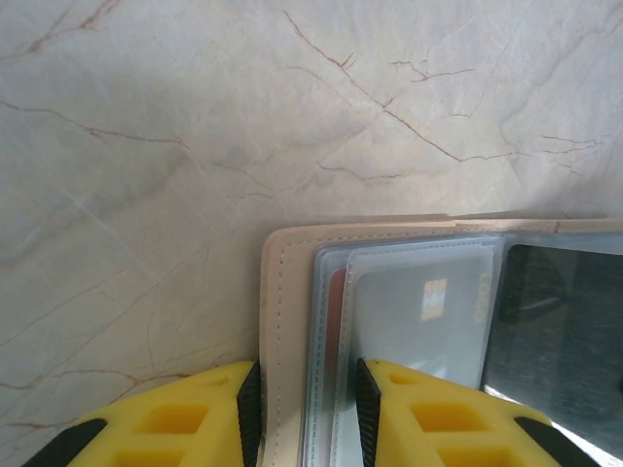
> Find the depth of point (517, 87). Measure in millimetres. No need to be exact. Just the number.
109
> depth check: point (258, 113) beyond point (585, 70)? Yes or no?
no
> Give me the range from the camera to point (398, 122). Measure in millimetres. No need to be exact. Just the number.
93
> Could you figure out which of point (610, 151) and point (148, 438) is farther away?
point (610, 151)
> distance from camera to point (408, 378)? Measure in millimetres. No need to be exact. Just the number.
77
> Say how far point (517, 87) is from point (408, 378). Measure in millimetres. No need to be exact. Just the number.
88
> If I drew a straight line from point (610, 151) to point (585, 70), how long would it be? Measure in millimetres. No need to be exact. Just the number.
36
